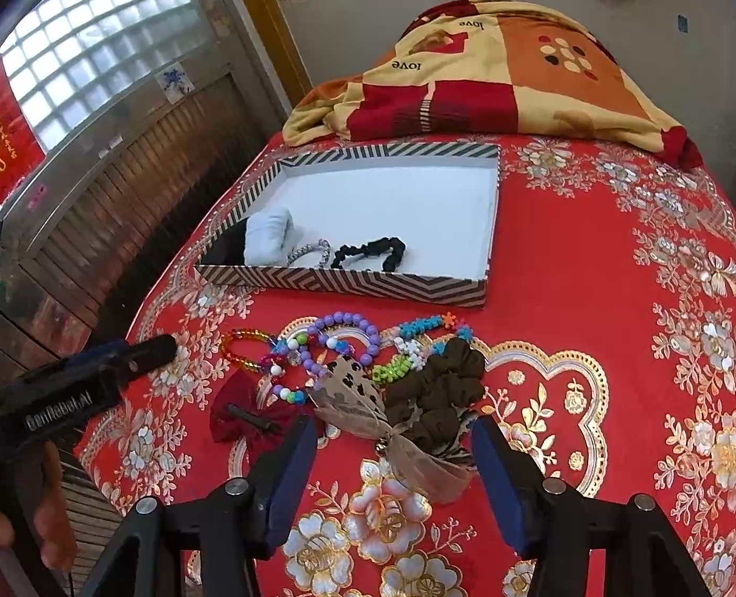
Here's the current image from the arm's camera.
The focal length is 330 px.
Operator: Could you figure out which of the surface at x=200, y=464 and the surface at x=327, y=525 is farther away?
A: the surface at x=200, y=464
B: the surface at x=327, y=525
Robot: A
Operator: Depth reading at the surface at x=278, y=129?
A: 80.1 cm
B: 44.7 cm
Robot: A
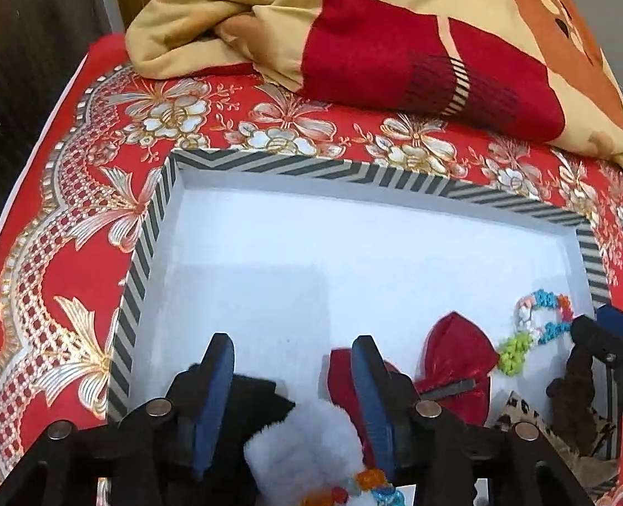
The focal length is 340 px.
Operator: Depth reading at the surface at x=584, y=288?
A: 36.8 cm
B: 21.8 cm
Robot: B
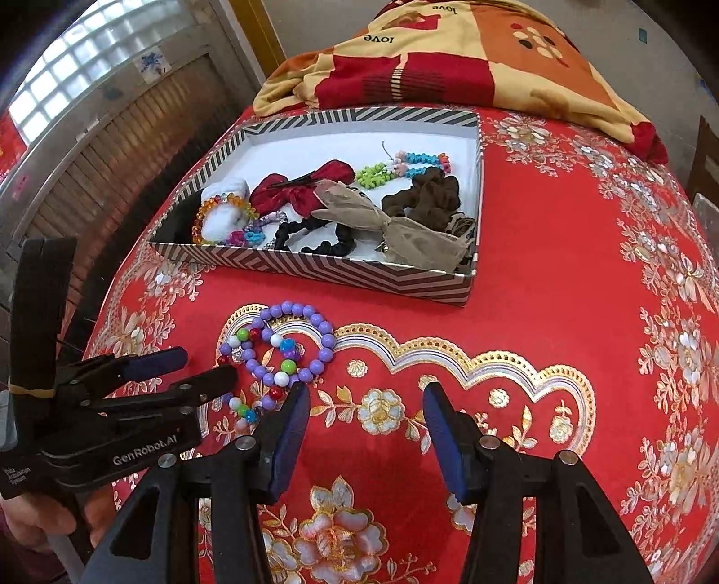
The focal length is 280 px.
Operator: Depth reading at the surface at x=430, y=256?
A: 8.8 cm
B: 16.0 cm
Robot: B
